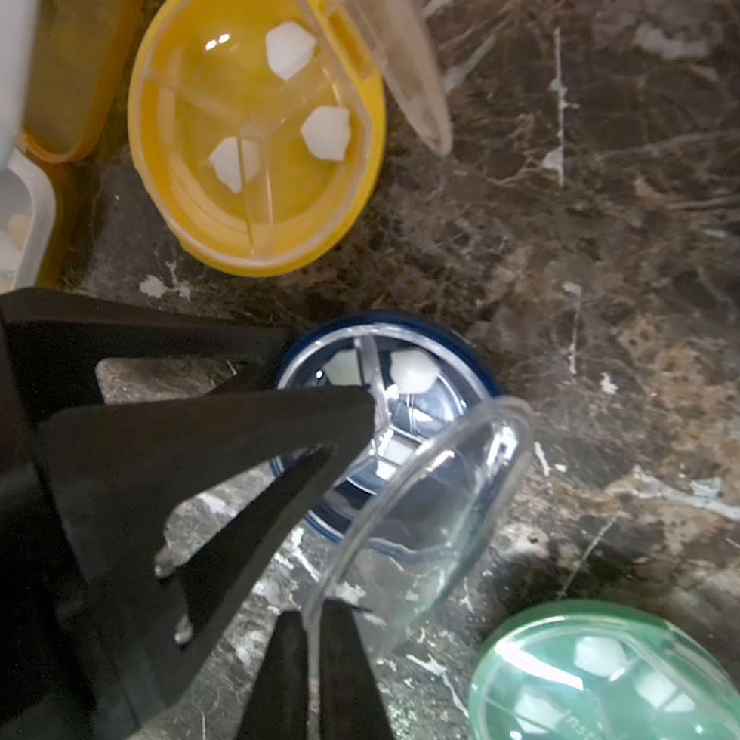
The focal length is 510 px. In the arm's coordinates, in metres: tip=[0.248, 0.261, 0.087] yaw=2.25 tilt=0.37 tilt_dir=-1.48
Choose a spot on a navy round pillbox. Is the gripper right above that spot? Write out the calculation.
Navy round pillbox: at (454, 367)
Going straight down, the gripper lands at: (391, 450)
Error right in the image ≈ 0.019 m
Error up in the image ≈ 0.033 m
Image right, in the arm's axes = (cos(yaw), sin(yaw)) = (cos(2.25), sin(2.25)) = (-0.628, 0.778)
Image up, in the arm's axes = (-sin(yaw), cos(yaw)) = (-0.778, -0.628)
Move = error right * image right + error up * image up = 0.019 * (-0.628, 0.778) + 0.033 * (-0.778, -0.628) = (-0.038, -0.006) m
Target = tip + move = (0.248, 0.261) + (-0.038, -0.006) = (0.210, 0.255) m
Distance to move = sqrt((-0.038)^2 + (-0.006)^2) = 0.038 m
Lined up (within 0.02 m)? 0.038 >= 0.02, so no
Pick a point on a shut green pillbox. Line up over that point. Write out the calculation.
Shut green pillbox: at (611, 695)
Going straight down, the gripper lands at: (391, 450)
Error right in the image ≈ 0.072 m
Error up in the image ≈ -0.063 m
Image right, in the arm's axes = (cos(yaw), sin(yaw)) = (cos(2.25), sin(2.25)) = (-0.628, 0.778)
Image up, in the arm's axes = (-sin(yaw), cos(yaw)) = (-0.778, -0.628)
Move = error right * image right + error up * image up = 0.072 * (-0.628, 0.778) + (-0.063) * (-0.778, -0.628) = (0.004, 0.096) m
Target = tip + move = (0.248, 0.261) + (0.004, 0.096) = (0.252, 0.357) m
Distance to move = sqrt(0.004^2 + 0.096^2) = 0.096 m
Lined up before the move (within 0.02 m)? 0.096 >= 0.02, so no
